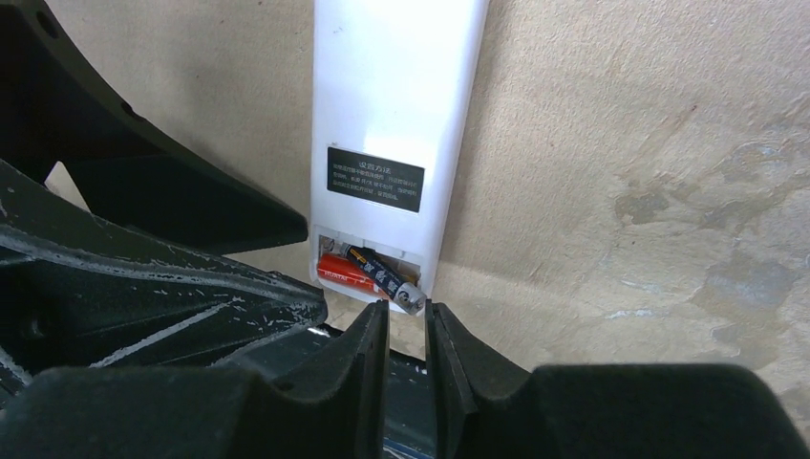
Should you shift left or right to be lined up with the reddish-orange battery?
=> Left
In the direction the gripper is pointing, how far off is the reddish-orange battery? No need to be exact.
=> ~27mm
